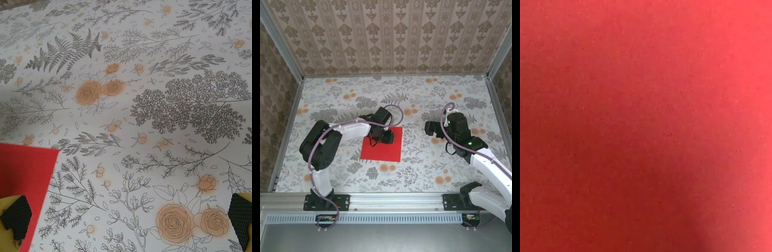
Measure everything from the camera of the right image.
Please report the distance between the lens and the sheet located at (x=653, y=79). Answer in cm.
8.5 cm
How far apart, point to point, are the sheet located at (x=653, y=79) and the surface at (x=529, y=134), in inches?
0.9 in
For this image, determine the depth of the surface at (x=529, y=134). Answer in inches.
3.2 in
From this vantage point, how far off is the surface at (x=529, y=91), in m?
0.081 m
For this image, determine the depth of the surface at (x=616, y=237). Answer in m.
0.088 m
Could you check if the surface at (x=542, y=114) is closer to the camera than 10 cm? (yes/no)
Yes
